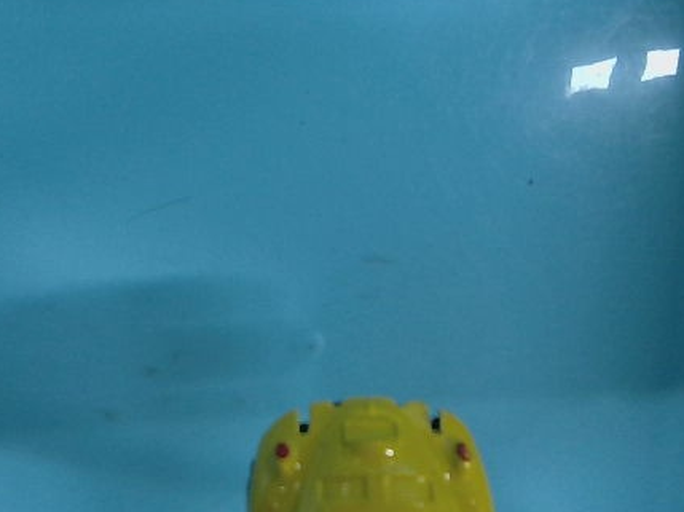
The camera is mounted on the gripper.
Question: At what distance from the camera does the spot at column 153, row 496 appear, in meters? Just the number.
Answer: 0.210

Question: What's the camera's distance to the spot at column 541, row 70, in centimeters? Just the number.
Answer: 18.8

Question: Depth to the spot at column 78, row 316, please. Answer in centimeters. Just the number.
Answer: 19.1

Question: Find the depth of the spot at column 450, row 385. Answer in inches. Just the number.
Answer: 8.4

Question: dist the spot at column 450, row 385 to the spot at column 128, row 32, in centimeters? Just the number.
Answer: 12.8

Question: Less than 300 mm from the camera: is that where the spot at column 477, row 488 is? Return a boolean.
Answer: True

